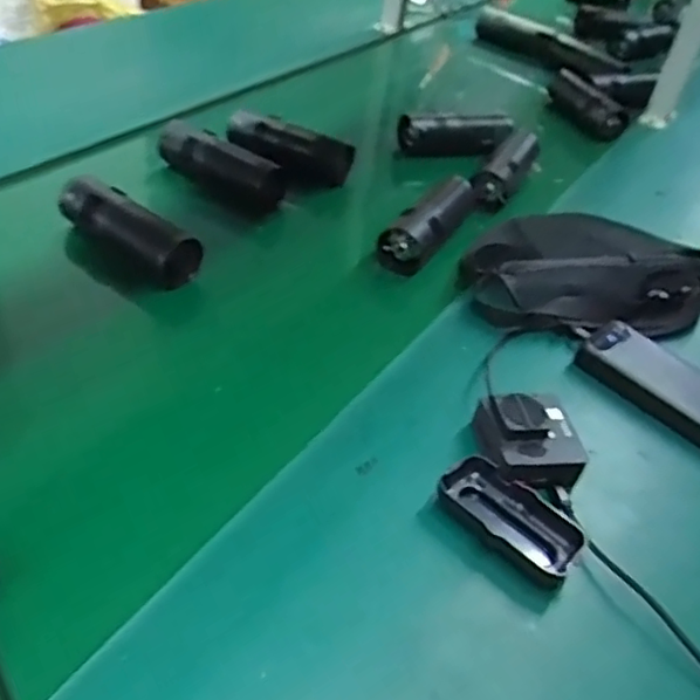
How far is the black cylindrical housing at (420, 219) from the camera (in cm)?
85.9
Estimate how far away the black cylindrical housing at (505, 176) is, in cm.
100.4
